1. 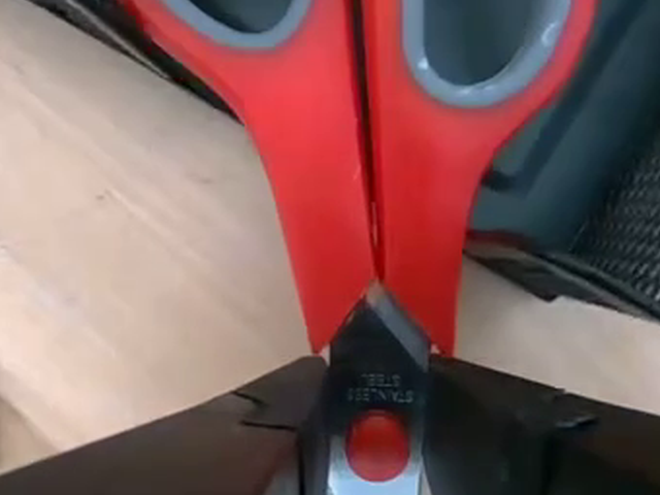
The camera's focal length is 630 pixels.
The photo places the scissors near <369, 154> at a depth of 9.4 centimeters.
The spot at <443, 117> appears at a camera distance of 9.1 centimeters.
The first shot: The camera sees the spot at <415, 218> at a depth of 9.3 centimeters.
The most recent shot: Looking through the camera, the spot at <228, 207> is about 12.6 centimeters away.
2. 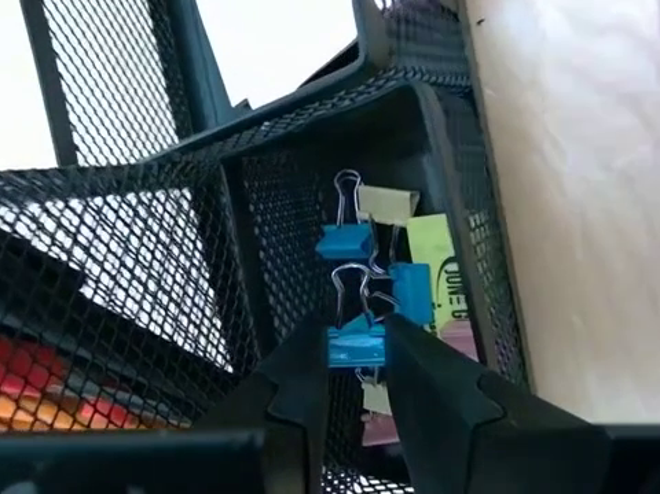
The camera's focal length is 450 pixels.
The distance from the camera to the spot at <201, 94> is 15.7 centimeters.
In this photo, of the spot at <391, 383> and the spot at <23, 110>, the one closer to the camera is the spot at <391, 383>.
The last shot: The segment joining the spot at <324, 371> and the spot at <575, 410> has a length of 6.9 centimeters.
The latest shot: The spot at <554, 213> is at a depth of 10.1 centimeters.
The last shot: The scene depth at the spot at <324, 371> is 7.6 centimeters.
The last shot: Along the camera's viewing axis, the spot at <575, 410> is 10.6 centimeters out.
